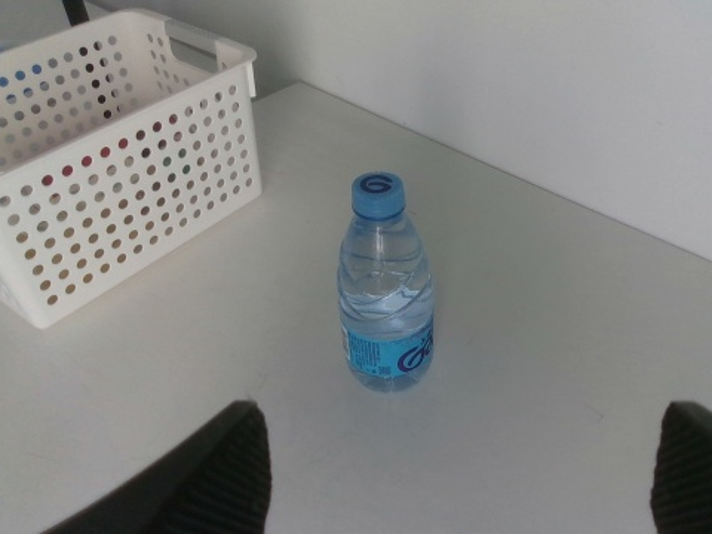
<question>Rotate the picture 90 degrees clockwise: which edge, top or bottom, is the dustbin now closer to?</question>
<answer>Top</answer>
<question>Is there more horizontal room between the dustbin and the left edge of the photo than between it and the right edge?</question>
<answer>No</answer>
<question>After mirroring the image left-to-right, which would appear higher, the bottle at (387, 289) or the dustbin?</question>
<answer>The dustbin</answer>
